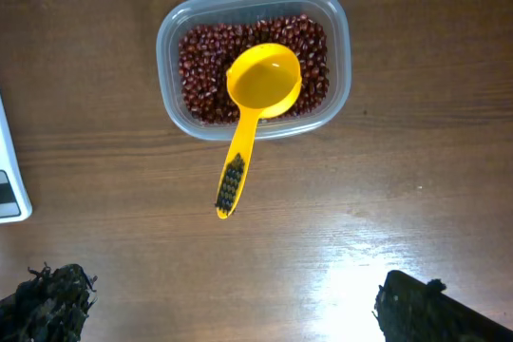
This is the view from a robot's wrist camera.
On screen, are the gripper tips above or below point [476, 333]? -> above
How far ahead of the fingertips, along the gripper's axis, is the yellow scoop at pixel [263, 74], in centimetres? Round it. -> 22
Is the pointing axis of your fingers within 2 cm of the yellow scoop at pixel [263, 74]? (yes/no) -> no
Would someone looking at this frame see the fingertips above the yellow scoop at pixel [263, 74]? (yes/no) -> no
